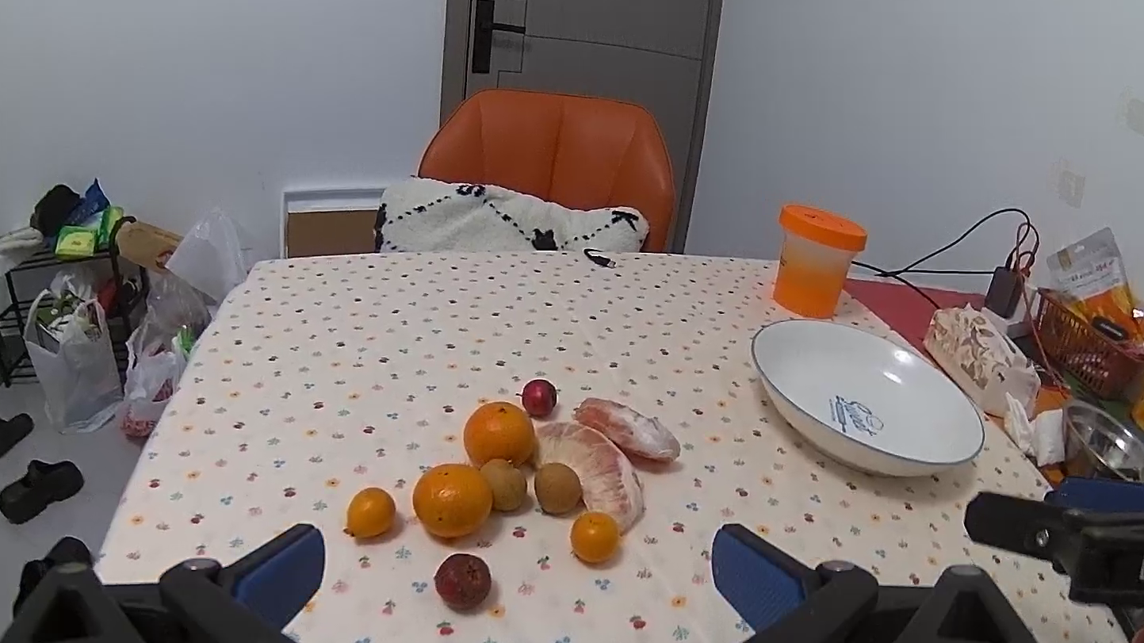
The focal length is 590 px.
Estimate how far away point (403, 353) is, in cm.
44.9
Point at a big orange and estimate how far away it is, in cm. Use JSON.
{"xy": [449, 498], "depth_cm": 28.0}
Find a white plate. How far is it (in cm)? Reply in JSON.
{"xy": [864, 398], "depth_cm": 43.9}
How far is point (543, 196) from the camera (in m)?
1.092
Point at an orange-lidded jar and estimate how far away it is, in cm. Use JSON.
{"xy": [820, 240], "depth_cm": 54.2}
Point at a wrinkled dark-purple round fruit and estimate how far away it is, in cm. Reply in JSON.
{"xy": [463, 580], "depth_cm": 25.1}
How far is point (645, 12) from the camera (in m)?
1.562
